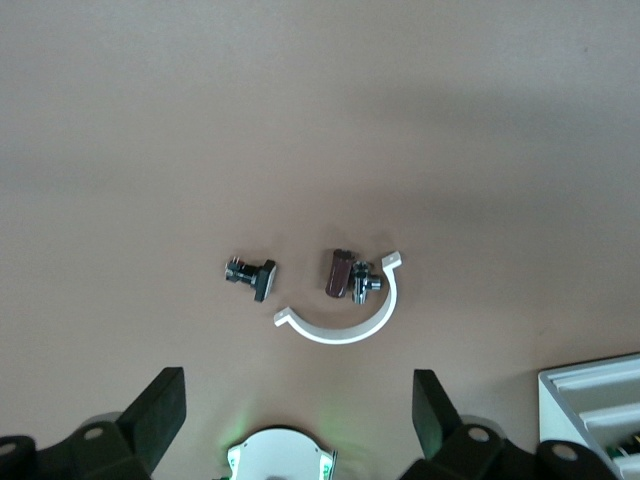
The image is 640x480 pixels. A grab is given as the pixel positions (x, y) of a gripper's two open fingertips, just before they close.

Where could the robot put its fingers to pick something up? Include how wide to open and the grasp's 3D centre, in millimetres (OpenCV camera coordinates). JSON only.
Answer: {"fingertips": [[355, 314], [371, 338]], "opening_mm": 52, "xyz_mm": [59, 121, 569]}

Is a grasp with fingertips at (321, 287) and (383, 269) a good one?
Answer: No

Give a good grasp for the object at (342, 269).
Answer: [[324, 263], [379, 292]]

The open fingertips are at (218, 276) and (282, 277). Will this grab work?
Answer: Yes

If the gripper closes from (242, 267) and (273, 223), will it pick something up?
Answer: No

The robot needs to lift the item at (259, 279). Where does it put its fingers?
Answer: [[250, 297], [251, 258]]

